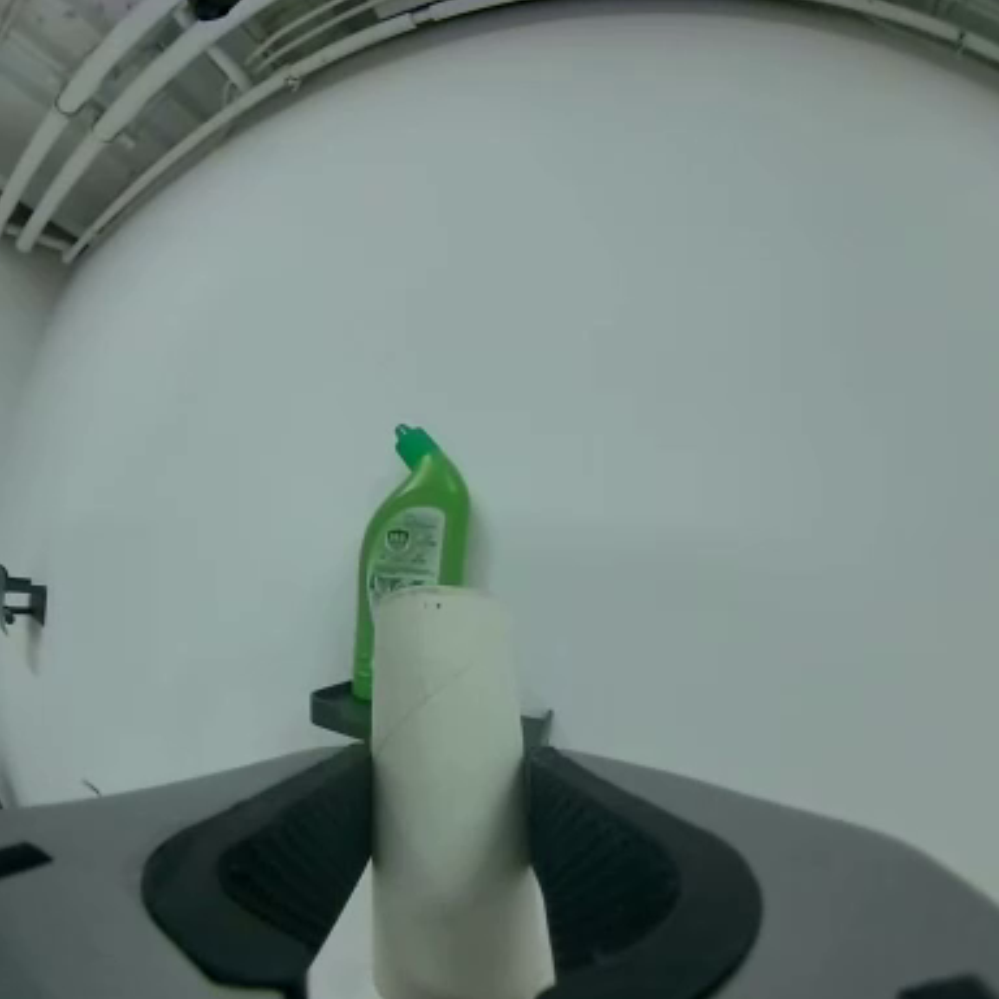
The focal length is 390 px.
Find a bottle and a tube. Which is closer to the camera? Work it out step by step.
Bottle: at (414, 539), depth ≈ 31.0 cm
Tube: at (448, 750), depth ≈ 9.5 cm
Depths: 9.5 < 31.0
Closer to the camera: tube
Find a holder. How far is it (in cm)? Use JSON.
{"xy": [342, 708], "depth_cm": 26.7}
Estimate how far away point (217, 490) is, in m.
0.474
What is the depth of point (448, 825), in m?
0.093
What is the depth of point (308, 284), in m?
0.470
